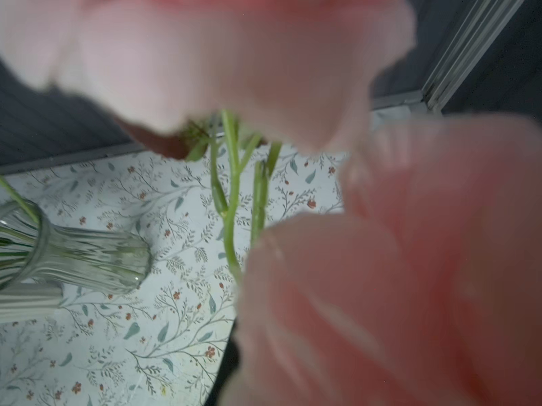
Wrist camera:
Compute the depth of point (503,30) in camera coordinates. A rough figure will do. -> 0.34 meters
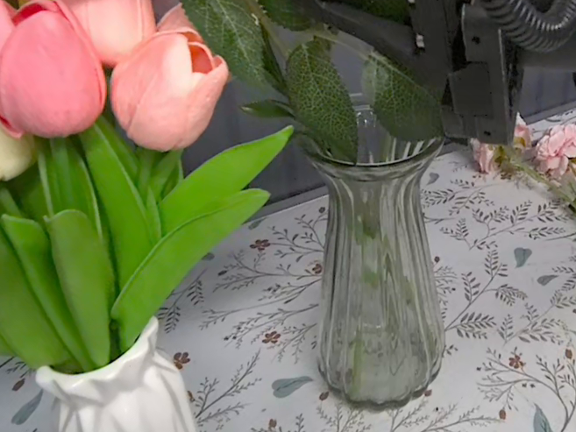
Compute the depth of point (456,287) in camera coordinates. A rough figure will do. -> 0.55 meters
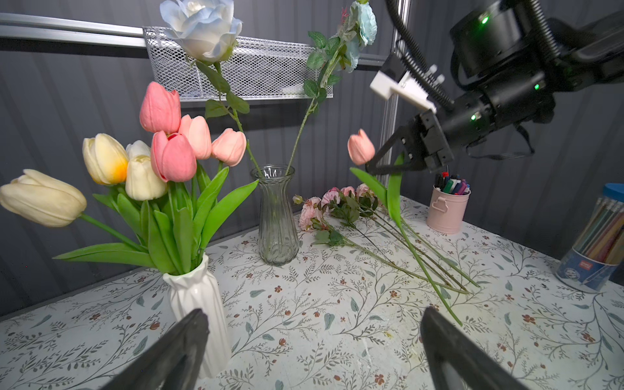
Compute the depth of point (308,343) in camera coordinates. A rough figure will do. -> 0.37 meters
